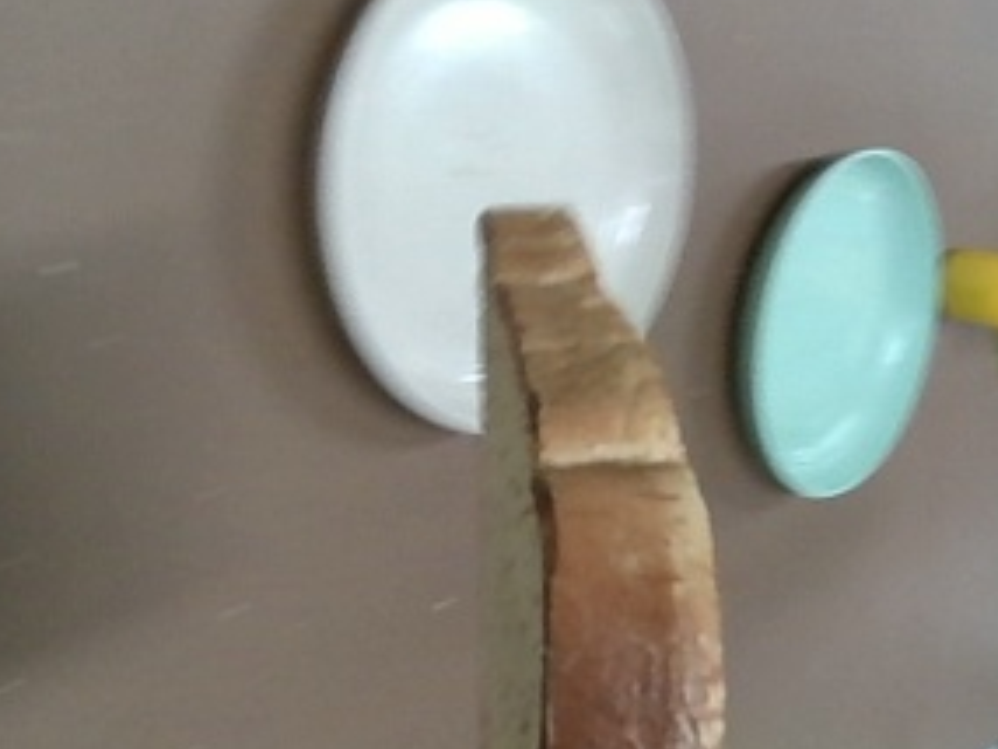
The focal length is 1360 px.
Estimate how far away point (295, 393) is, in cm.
49.3
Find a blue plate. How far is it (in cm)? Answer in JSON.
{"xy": [845, 295], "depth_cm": 80.6}
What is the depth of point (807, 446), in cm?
79.8
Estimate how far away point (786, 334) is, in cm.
75.8
